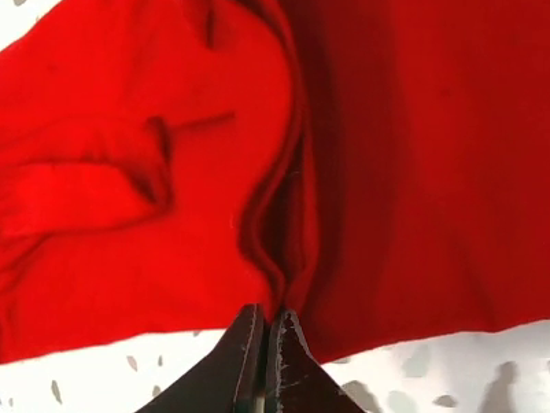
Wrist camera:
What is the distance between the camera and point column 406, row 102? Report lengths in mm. about 205mm
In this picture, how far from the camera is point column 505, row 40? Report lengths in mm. about 184mm
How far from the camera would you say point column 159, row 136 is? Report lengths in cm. about 29cm
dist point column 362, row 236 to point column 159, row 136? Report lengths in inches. about 5in
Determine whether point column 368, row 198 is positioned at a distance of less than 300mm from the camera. yes
